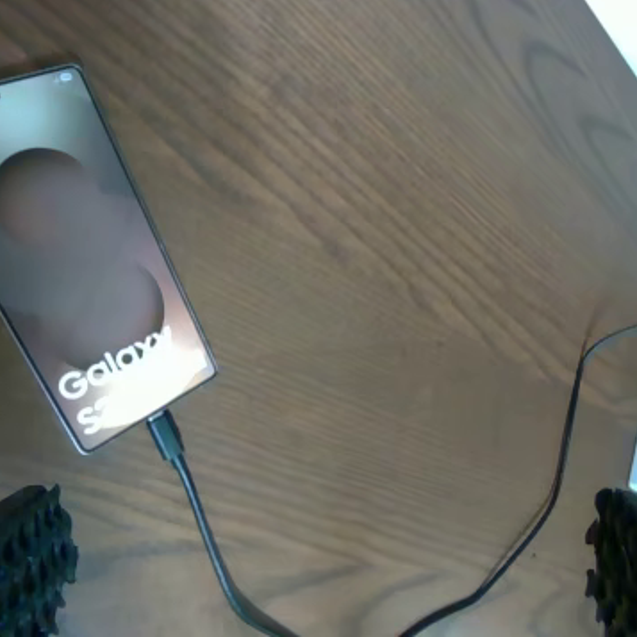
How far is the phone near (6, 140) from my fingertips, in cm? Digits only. 22.7
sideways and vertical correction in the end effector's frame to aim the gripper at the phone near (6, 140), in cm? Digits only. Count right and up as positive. (-13.9, 3.3)
